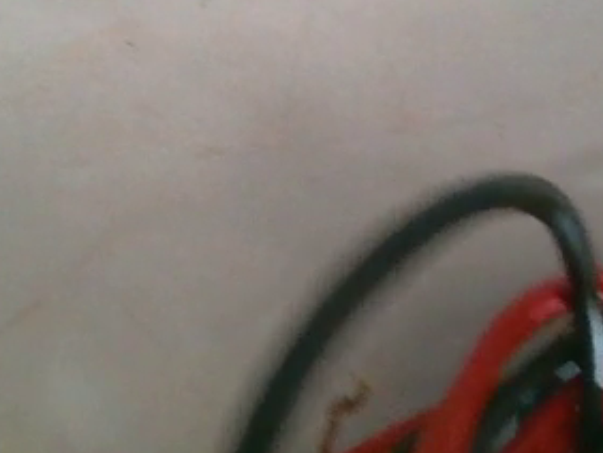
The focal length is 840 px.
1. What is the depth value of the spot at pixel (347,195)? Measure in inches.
4.0
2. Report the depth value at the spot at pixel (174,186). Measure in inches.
3.6
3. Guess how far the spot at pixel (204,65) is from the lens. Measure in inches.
3.7
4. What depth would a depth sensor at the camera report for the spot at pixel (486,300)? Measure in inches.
4.3
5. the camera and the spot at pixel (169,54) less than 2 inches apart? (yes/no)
no
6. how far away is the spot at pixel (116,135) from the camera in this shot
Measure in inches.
3.5
